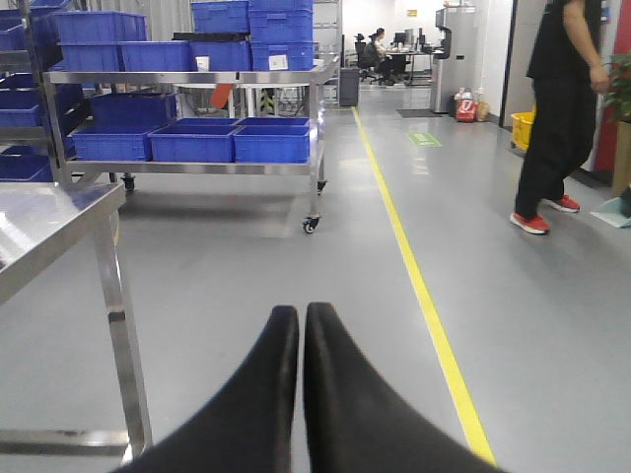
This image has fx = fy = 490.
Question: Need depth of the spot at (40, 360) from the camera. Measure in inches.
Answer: 64.2 inches

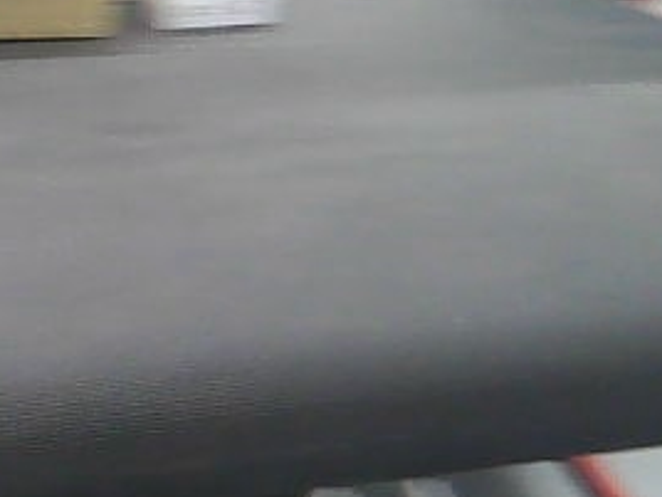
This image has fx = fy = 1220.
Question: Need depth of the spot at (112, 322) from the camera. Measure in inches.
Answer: 26.8 inches

